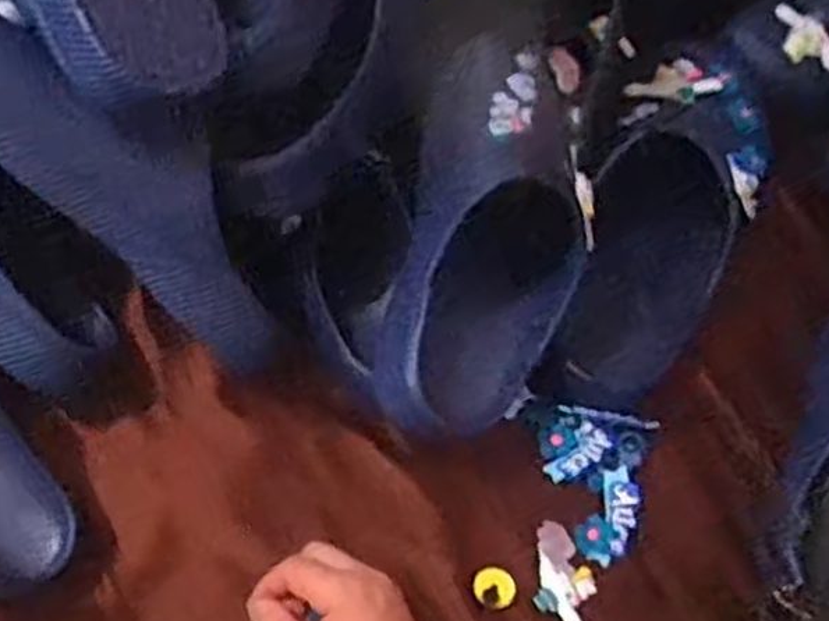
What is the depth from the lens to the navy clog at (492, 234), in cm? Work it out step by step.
Edge pixels: (529, 42), (450, 436)
Physical span across the line of sight ≈ 25.0 cm
Span in pixels = √((529 - 450)² + (436 - 42)²) = 402 px
Focal length ≈ 980 px
Distance from the camera = focal length · physical span / span in pixels = 980 · 25.0 / 402 = 60.9 cm
